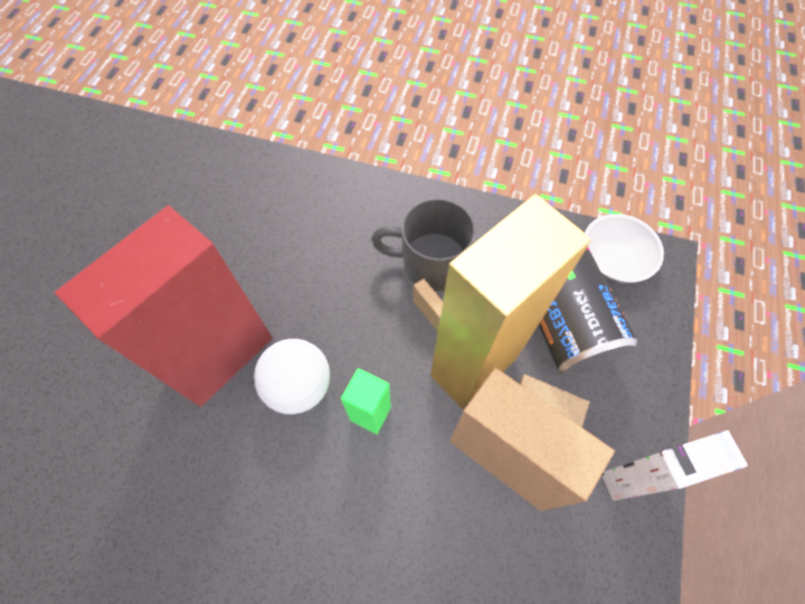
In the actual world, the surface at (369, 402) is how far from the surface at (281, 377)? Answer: 3 inches
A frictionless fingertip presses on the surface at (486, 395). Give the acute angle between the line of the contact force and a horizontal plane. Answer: 90 degrees
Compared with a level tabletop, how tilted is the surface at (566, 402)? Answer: 0 degrees
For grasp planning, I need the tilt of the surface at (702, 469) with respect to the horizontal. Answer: 0 degrees
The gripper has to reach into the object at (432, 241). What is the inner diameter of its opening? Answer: 3 inches
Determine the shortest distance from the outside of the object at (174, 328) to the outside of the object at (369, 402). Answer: 4 inches
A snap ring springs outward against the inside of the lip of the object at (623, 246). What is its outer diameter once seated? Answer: 3 inches
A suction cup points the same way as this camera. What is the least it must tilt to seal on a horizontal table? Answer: 26 degrees
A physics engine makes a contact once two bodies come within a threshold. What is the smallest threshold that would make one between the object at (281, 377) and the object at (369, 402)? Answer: 1 inch
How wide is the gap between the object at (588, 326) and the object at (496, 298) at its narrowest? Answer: 1 inch
